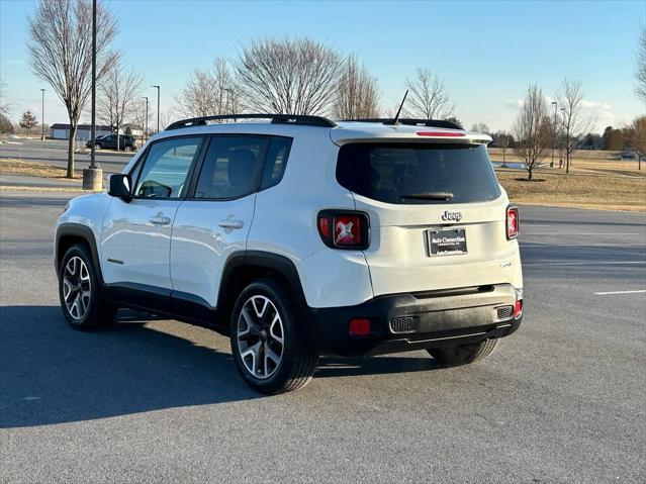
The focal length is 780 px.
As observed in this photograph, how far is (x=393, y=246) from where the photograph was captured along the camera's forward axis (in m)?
4.86

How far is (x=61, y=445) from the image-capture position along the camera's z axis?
4302 millimetres

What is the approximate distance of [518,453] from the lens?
4.29m

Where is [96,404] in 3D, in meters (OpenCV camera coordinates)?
(-1.45, 1.04, 5.00)

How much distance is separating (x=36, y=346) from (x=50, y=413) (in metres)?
1.84

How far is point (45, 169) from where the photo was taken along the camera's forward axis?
40.7m

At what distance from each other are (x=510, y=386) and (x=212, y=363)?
2246 mm

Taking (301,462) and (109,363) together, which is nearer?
(301,462)

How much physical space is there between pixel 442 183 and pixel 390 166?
0.41m

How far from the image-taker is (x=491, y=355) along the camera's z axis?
654 cm

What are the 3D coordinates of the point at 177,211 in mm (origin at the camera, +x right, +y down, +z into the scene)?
(-1113, -232, 5989)

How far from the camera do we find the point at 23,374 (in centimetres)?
565

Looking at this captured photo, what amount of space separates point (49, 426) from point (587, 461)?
305 centimetres

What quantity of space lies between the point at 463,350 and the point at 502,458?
1891 millimetres

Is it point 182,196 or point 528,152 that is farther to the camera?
point 528,152

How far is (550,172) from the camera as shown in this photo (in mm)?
61988

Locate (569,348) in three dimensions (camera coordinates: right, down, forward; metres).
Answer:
(2.17, 0.93, 6.87)

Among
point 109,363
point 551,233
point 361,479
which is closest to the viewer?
point 361,479

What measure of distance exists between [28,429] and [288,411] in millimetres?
1540

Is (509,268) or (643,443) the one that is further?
(509,268)

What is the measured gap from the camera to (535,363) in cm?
632

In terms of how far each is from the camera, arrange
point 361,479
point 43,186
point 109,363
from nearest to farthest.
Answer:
point 361,479 → point 109,363 → point 43,186

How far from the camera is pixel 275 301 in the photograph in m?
5.12
